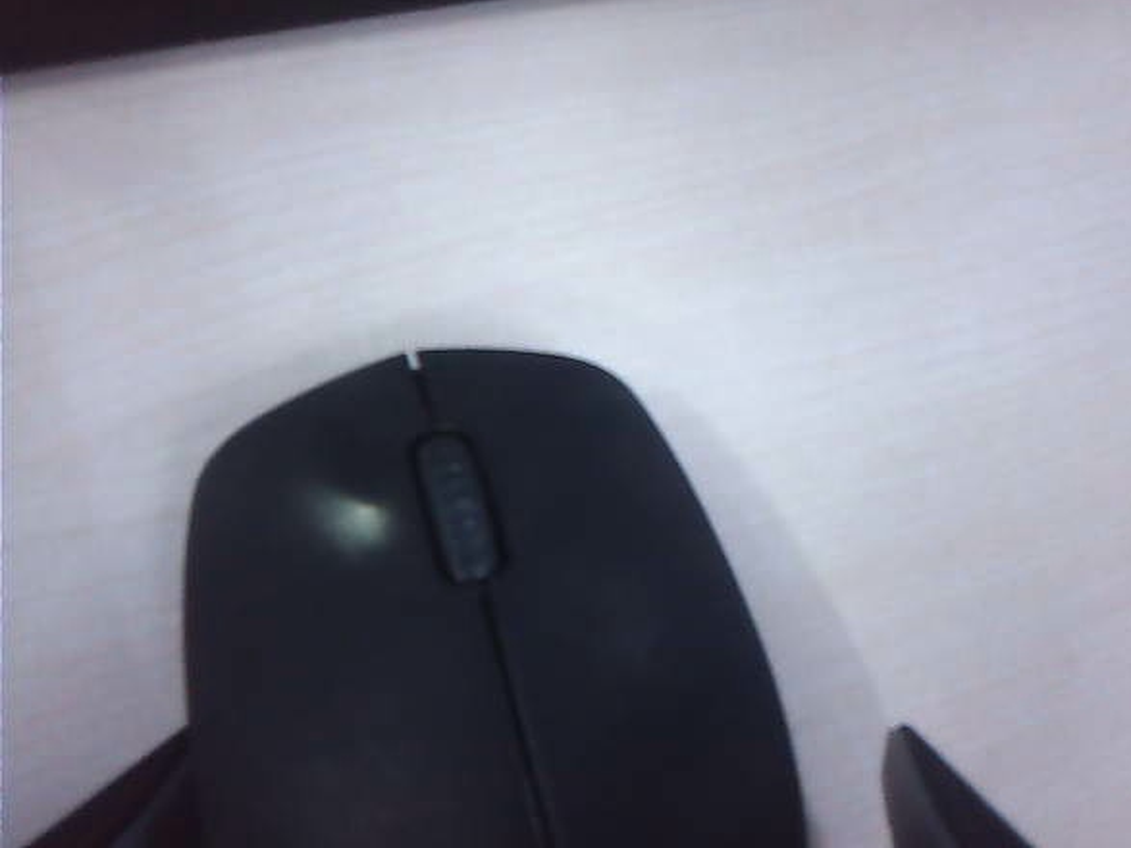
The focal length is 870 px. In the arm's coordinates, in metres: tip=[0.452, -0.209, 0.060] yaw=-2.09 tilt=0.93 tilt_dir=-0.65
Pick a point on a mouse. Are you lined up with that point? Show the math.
Mouse: at (484, 638)
Going straight down, the gripper lands at: (547, 738)
Error right in the image ≈ -0.008 m
Error up in the image ≈ 0.009 m
Image right, in the arm's axes = (cos(yaw), sin(yaw)) = (cos(-2.09), sin(-2.09)) = (-0.496, -0.868)
Image up, in the arm's axes = (-sin(yaw), cos(yaw)) = (0.868, -0.496)
Move = error right × image right + error up × image up = -0.008 × (-0.496, -0.868) + 0.009 × (0.868, -0.496) = (0.012, 0.002) m
Goal = tip + move = (0.452, -0.209) + (0.012, 0.002) = (0.464, -0.207) m
Length of the move = √(0.012² + 0.002²) = 0.012 m
Lined up (within 0.02 m)? 0.012 < 0.02, so yes
